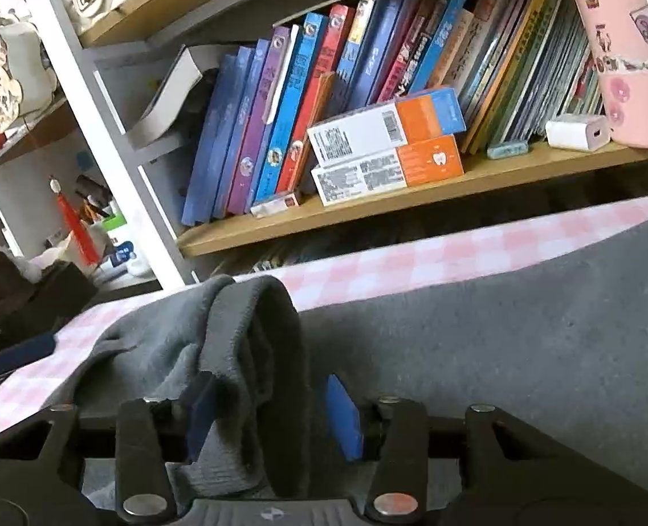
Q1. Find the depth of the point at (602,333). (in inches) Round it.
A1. 7 inches

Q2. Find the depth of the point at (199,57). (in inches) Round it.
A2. 16 inches

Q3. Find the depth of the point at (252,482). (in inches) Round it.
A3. 5 inches

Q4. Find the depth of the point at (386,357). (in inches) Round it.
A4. 8 inches

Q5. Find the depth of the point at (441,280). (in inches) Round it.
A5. 12 inches

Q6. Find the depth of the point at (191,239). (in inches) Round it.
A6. 20 inches

